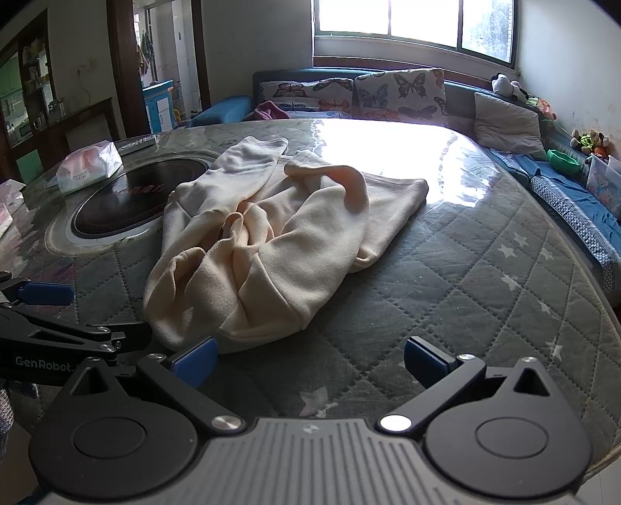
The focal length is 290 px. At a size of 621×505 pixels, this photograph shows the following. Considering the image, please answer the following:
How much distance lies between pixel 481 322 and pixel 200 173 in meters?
0.411

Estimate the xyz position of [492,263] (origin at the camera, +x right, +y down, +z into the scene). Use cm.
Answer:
(17.4, -0.6, 23.5)

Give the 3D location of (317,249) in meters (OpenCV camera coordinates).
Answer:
(0.006, -0.015, 0.215)

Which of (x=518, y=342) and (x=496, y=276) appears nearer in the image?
(x=518, y=342)

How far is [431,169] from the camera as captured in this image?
15.34 inches

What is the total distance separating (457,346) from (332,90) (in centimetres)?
185.1

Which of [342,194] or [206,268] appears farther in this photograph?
[342,194]

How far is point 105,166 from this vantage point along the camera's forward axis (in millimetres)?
412

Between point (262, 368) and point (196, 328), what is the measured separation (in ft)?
0.166

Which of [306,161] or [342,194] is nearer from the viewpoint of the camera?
[342,194]

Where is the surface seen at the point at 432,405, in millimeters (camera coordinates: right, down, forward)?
(31, 34, 61)

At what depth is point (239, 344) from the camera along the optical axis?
0.170 meters

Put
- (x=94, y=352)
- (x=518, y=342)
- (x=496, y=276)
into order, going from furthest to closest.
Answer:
1. (x=496, y=276)
2. (x=518, y=342)
3. (x=94, y=352)

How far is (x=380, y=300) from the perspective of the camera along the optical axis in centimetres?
21.3

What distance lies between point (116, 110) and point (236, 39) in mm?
1232

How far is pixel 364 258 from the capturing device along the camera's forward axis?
0.231m

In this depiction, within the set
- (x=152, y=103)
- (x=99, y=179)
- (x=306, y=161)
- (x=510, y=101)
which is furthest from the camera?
(x=152, y=103)

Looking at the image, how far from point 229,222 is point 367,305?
0.406 ft

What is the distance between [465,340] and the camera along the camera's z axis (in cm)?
18.1

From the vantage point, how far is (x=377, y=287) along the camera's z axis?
8.76 inches

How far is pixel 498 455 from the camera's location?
40 millimetres

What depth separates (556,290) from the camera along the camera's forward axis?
0.674 ft

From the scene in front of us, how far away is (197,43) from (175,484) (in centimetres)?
238.8
